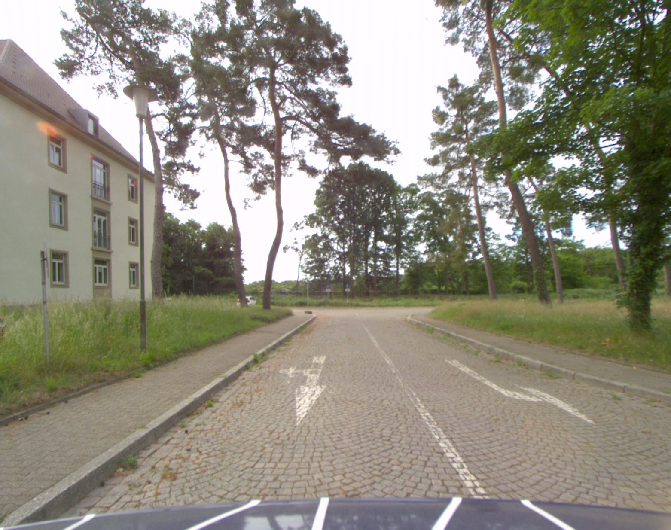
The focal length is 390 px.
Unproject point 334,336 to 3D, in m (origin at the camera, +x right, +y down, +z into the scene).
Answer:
(-0.04, 2.84, 15.14)

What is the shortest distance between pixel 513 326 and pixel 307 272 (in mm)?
66181

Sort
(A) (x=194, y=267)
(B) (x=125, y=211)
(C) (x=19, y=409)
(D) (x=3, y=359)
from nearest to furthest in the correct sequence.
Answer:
(C) (x=19, y=409) < (D) (x=3, y=359) < (B) (x=125, y=211) < (A) (x=194, y=267)

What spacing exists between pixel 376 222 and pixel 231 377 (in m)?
72.2

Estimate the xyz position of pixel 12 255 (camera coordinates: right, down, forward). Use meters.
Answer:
(-16.59, -0.47, 19.76)

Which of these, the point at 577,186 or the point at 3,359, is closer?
the point at 3,359

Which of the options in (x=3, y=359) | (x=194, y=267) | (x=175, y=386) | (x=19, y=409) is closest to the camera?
(x=19, y=409)

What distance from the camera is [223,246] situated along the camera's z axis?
79.2 metres

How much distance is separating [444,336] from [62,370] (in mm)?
12847

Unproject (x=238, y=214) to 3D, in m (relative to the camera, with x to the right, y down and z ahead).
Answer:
(-7.79, -3.89, 31.58)

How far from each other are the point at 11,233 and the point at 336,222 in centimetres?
6281

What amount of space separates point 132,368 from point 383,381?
185 inches

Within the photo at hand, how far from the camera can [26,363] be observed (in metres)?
5.51

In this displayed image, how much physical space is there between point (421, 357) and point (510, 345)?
11.1 ft

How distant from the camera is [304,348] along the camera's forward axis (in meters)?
12.1

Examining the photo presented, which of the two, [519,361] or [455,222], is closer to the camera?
[519,361]

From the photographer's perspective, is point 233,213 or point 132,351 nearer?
point 132,351

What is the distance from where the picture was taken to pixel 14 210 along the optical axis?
66.1 feet

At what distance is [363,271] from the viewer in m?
80.3

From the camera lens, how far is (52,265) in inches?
881

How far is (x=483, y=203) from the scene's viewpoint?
40.4 metres

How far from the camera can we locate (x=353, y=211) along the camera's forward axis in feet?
256

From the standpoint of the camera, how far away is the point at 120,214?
1168 inches
